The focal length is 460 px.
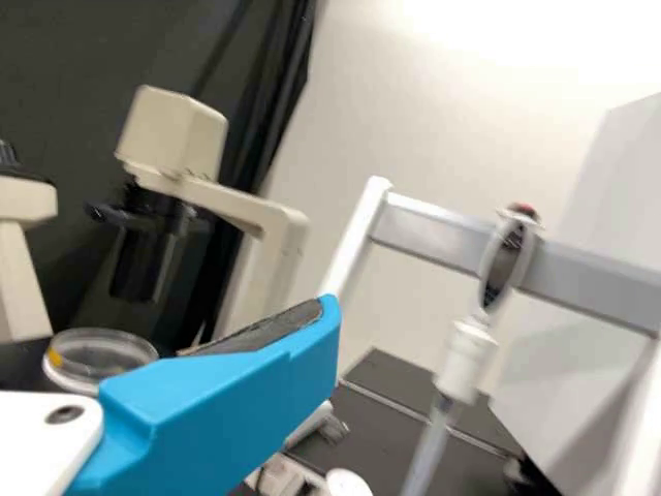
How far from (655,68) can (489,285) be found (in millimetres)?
1057

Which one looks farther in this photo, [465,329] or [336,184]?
[336,184]

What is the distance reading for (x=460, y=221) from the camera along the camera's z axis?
0.400 metres

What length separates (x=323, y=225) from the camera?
1.318 m

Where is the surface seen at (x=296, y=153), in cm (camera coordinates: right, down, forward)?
(-9.6, -27.2, 135.0)

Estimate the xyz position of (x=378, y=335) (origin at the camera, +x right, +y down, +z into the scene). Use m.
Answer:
(0.131, 0.238, 1.260)

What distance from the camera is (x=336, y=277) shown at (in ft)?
1.429

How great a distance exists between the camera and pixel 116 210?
0.403 meters

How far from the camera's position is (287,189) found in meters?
1.356

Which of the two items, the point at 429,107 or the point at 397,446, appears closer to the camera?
the point at 397,446

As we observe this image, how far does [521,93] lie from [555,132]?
0.129 metres

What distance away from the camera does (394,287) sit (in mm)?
1251

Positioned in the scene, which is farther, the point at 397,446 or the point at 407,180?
the point at 407,180

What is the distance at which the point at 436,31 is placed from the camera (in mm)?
1235

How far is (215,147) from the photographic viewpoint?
44.6 cm

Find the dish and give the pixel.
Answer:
(98, 358)

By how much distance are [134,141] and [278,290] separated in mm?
192

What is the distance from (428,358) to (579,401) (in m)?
0.770
